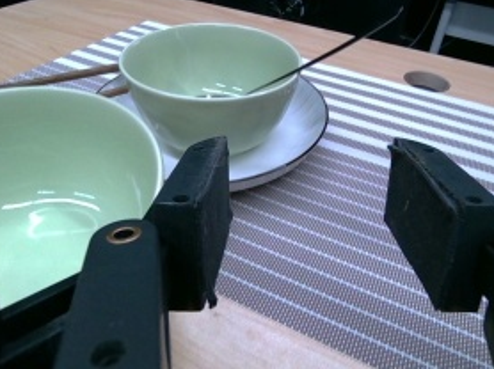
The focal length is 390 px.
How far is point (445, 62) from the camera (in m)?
0.47
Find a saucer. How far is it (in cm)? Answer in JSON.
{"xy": [295, 135], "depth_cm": 30.2}
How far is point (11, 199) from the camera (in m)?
0.18
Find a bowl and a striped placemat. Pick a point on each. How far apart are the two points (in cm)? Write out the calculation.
Bowl: pixel (189, 62), depth ~ 31.2 cm
Striped placemat: pixel (317, 270), depth ~ 22.0 cm
Offset across the image ~ 16.9 cm
Depth offset = 31.2 - 22.0 = 9.2 cm
Total distance = sqrt(offset across the image**2 + depth offset**2) = sqrt(16.9**2 + 9.2**2) = 19.2 cm
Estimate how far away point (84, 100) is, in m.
0.18
